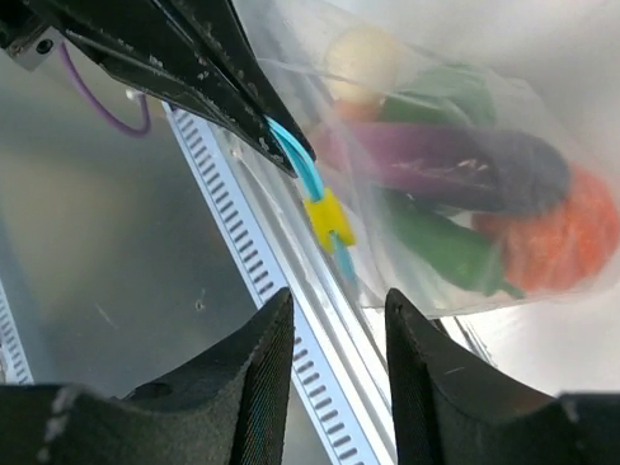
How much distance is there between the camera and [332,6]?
419 millimetres

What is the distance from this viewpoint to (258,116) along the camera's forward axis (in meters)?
0.162

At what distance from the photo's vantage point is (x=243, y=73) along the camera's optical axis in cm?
15.3

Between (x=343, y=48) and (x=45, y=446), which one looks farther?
(x=343, y=48)

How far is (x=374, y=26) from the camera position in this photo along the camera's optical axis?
402 millimetres

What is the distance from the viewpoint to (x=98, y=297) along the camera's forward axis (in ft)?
1.652

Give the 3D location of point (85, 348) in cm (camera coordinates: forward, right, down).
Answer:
(50.9, -23.5, 11.9)

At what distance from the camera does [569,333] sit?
331mm

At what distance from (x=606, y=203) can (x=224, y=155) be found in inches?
12.60

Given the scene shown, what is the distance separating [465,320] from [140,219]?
1.048 feet

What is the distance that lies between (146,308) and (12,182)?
0.255 meters

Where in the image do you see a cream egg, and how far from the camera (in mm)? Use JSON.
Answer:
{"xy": [361, 56], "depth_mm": 396}

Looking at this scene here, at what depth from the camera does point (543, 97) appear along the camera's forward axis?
0.351 meters

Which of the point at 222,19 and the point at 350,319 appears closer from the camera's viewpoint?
the point at 222,19

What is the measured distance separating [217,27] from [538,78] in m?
0.291

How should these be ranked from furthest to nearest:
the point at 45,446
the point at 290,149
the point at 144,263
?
the point at 144,263, the point at 290,149, the point at 45,446

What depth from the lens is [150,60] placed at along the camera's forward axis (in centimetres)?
14.3

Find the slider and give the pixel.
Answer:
(328, 215)

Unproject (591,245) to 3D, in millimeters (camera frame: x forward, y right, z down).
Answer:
(319, 190, 8)
